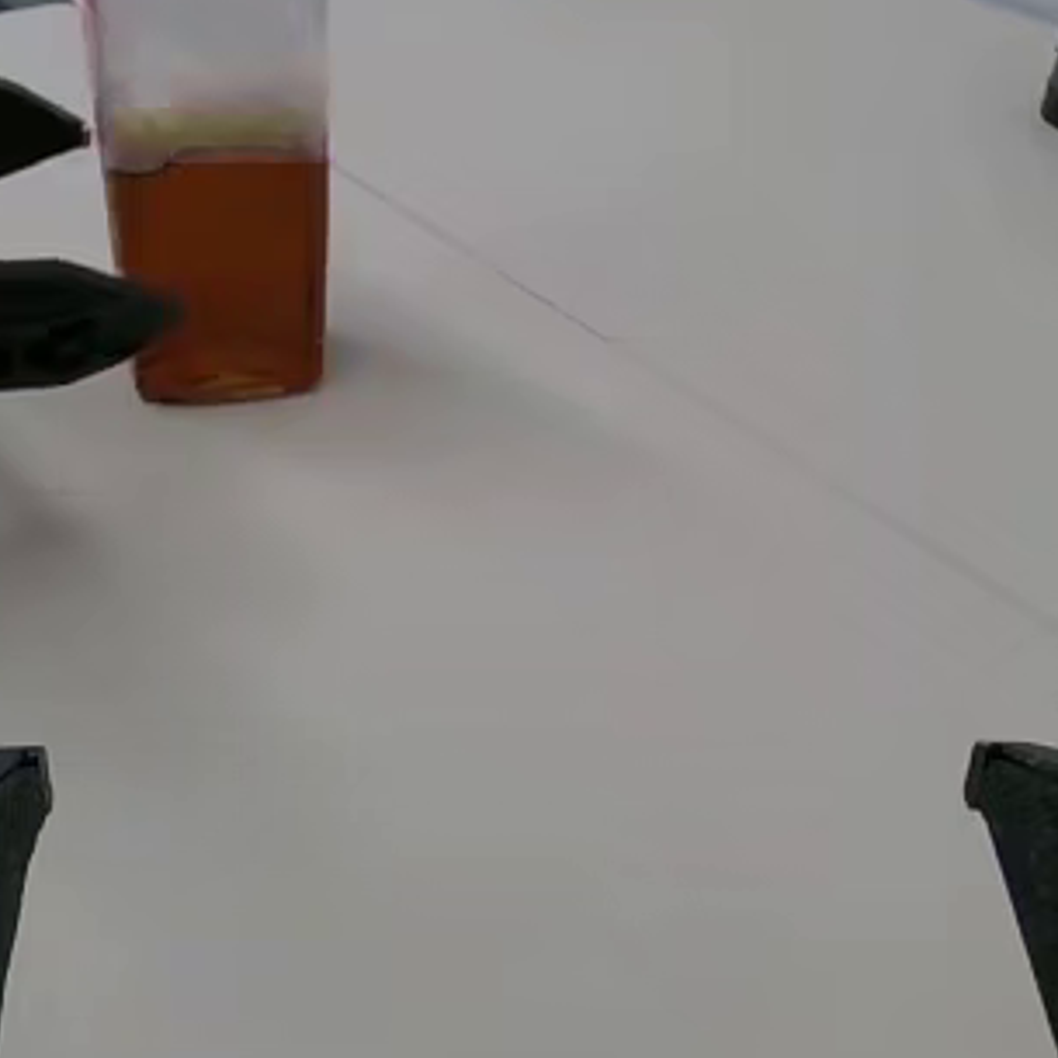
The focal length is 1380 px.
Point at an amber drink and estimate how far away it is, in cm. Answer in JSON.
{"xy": [216, 268], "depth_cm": 34.2}
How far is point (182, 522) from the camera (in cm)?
32.4
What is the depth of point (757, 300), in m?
0.417
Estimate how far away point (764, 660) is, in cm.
28.9
